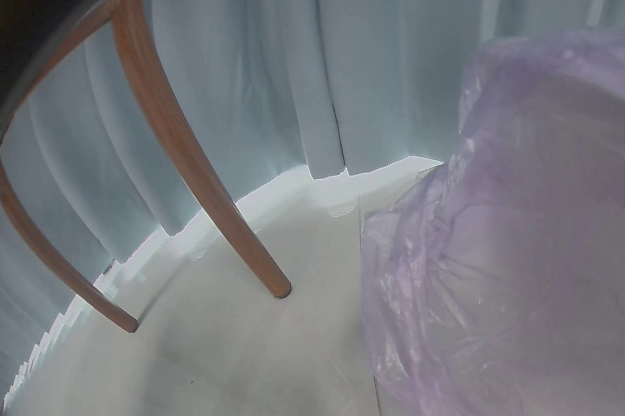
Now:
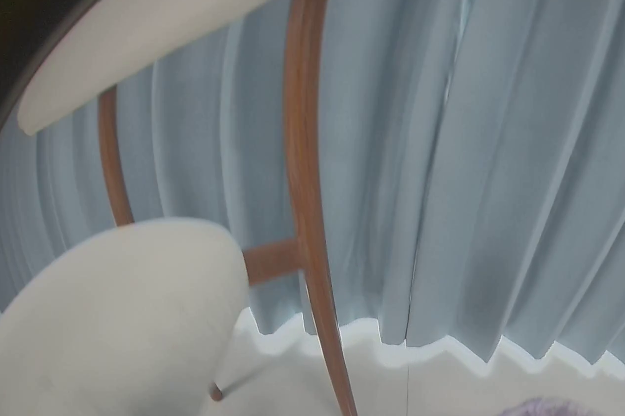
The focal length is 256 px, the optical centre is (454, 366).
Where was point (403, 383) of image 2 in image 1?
[353, 217]
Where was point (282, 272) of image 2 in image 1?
moved
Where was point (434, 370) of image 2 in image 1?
[397, 194]
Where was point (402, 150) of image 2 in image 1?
out of view
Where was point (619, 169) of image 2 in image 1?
out of view
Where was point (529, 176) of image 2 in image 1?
out of view
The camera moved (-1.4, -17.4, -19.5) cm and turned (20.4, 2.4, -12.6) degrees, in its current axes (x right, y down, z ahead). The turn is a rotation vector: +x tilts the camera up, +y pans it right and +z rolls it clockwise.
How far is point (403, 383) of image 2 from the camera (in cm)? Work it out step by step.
In image 1: (353, 217)
Lens distortion: too large to triangulate
Depth by eye ≈ 61.7 cm
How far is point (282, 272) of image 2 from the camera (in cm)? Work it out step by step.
In image 1: it moved, so can't triangulate
Depth by eye ≈ 19.5 cm
